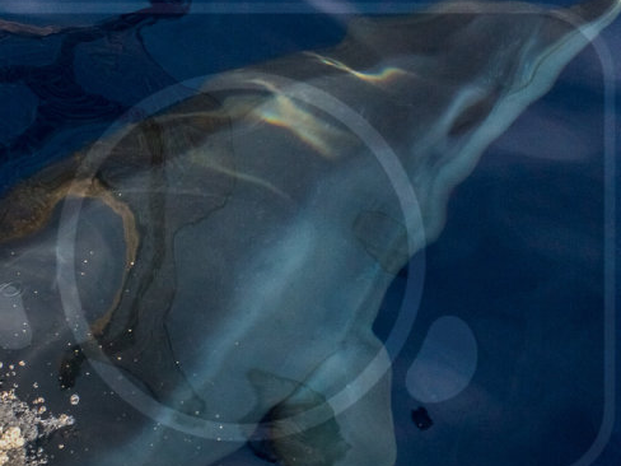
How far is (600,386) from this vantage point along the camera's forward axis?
3994 mm

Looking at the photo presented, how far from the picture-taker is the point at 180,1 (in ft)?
15.8

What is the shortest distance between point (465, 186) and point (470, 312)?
62cm

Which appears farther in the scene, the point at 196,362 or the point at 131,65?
the point at 131,65

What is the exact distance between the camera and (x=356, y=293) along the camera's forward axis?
163 inches

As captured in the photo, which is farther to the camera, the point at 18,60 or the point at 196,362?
the point at 18,60

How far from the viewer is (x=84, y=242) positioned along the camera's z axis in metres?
3.95

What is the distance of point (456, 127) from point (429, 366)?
1160 mm

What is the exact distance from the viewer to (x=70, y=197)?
4.13 metres

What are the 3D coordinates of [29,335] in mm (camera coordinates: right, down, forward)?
(-1126, 409, 3757)

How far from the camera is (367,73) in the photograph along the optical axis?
452cm

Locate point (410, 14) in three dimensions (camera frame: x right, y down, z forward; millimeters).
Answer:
(477, -1049, 4824)

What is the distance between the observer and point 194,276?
12.8 feet

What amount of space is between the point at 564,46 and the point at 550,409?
1.82 meters

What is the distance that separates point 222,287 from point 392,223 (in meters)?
0.85

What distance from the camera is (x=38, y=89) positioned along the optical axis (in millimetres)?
4533

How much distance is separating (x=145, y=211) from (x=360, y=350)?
1.08m

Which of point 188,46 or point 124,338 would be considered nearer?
point 124,338

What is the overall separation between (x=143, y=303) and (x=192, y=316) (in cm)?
21

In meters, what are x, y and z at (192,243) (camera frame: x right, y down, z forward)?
(-0.49, 0.05, 3.95)

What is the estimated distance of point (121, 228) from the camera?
397cm
